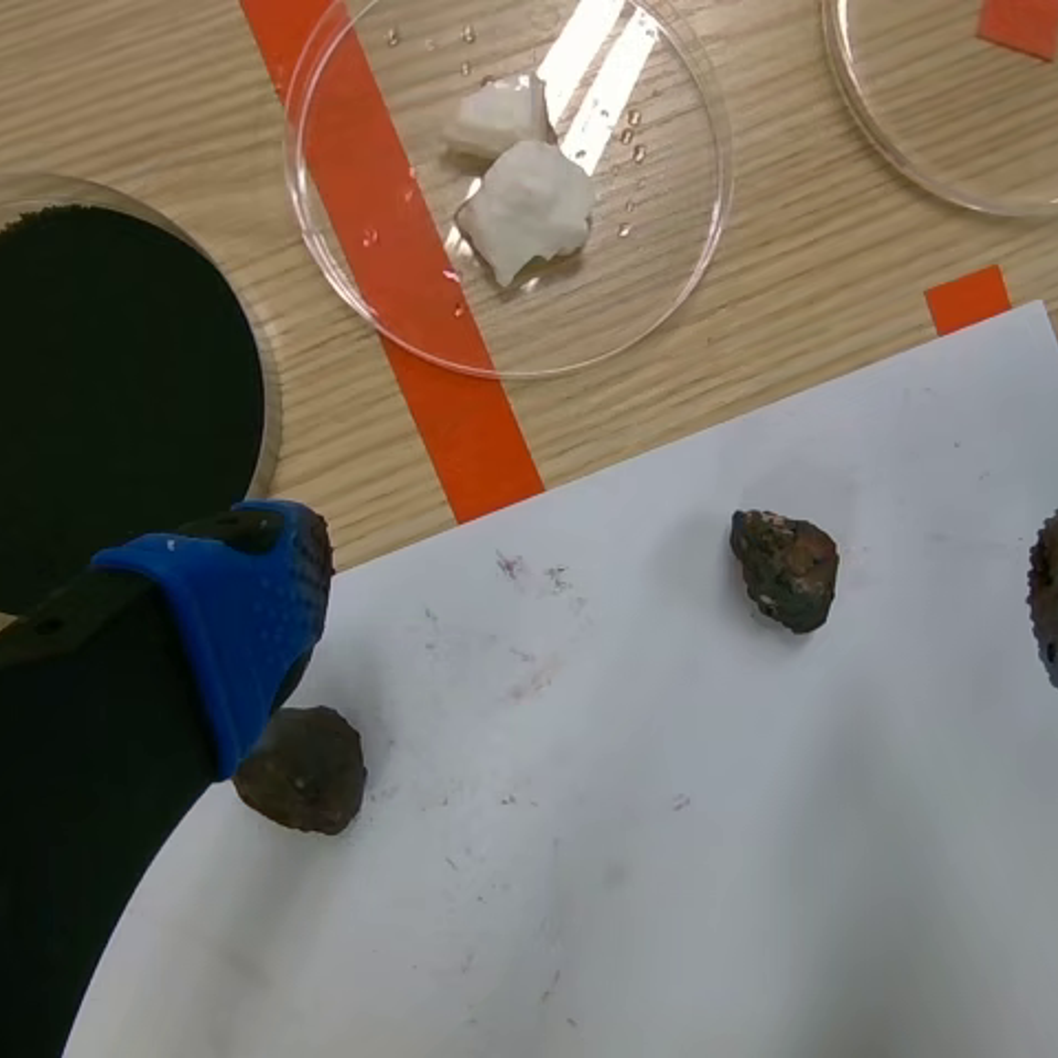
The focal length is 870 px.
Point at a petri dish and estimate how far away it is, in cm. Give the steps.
Position in the image: (638, 115)
Edges: (289, 189), (730, 189)
Size in the image = 730 − 289 = 441 px
Actual size ≈ 9.3 cm
Distance = focal length × actual size ÷ size in the image = 870 × 9.3 ÷ 441 = 18.3 cm
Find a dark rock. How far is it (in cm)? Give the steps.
Position in the image: (790, 560)
Edges: (774, 619), (789, 518)
Size in the image = √((789 − 774)² + (619 − 518)²) = 102 px
Actual size ≈ 2.1 cm
Distance = focal length × actual size ÷ size in the image = 870 × 2.1 ÷ 102 = 17.9 cm
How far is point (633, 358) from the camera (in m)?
0.186
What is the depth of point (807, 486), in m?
0.189
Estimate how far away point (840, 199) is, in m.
0.190
